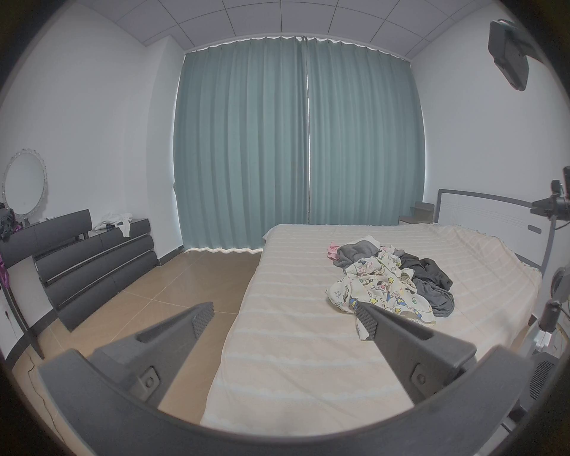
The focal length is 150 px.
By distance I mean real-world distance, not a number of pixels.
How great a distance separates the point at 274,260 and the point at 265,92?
1.837m

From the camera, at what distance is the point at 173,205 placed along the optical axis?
164.8cm

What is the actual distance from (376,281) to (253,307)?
1.332 ft

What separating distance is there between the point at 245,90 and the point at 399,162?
2.088 metres

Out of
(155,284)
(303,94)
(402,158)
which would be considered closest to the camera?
(155,284)

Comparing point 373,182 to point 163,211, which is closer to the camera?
point 163,211

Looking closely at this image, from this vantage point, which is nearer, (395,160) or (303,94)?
(303,94)

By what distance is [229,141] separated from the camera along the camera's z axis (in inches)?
61.63

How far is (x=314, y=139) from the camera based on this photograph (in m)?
1.550

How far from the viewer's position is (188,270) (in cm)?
141.2

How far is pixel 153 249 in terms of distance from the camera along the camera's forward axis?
4.499 ft

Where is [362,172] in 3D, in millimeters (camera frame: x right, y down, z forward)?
(919, -653, 1639)

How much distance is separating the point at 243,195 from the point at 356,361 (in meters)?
1.757

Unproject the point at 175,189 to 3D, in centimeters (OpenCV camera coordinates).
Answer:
(-137.6, -47.8, 165.2)

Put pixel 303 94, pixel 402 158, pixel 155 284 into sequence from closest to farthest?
pixel 155 284 < pixel 303 94 < pixel 402 158

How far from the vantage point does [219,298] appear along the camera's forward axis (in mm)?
1034

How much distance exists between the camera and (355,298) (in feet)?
1.273

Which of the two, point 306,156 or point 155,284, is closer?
point 155,284

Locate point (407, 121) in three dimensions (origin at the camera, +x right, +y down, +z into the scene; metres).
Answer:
(1.617, -1.406, 1.423)

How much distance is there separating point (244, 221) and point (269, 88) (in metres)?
1.630

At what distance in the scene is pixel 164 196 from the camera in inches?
58.42

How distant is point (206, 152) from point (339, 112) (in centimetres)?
161.6

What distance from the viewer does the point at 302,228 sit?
1360 mm
